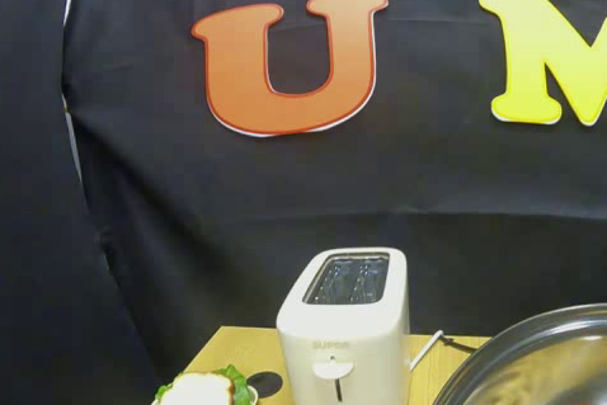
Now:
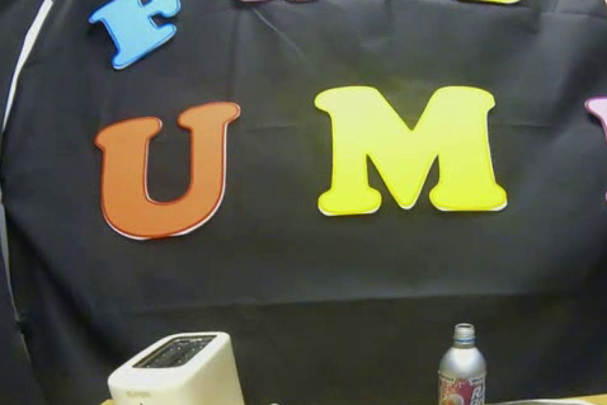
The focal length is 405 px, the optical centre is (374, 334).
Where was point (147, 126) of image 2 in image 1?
[264, 13]
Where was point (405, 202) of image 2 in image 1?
[586, 118]
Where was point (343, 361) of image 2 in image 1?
[506, 285]
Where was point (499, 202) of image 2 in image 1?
out of view
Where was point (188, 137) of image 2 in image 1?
[322, 25]
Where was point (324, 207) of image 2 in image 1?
[498, 111]
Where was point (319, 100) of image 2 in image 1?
[485, 0]
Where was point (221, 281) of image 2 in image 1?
[369, 185]
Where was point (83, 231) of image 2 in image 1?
[180, 132]
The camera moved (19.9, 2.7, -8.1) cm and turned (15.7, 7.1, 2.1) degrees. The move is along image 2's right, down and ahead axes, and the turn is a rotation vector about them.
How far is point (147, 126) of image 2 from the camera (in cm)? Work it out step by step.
Same point in image 1: (264, 13)
Lens distortion: too large to triangulate
Depth by eye ≈ 60.3 cm
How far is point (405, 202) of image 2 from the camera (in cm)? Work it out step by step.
Same point in image 1: (586, 118)
Lens distortion: too large to triangulate
Depth by eye ≈ 70.9 cm
